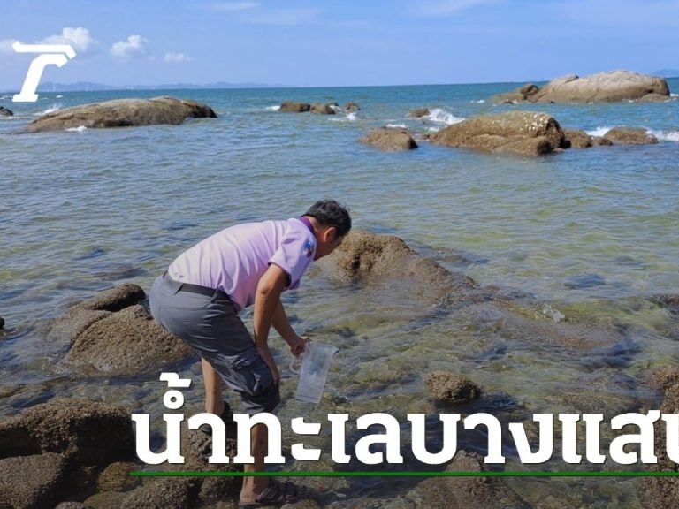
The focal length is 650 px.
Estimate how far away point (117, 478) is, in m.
3.745
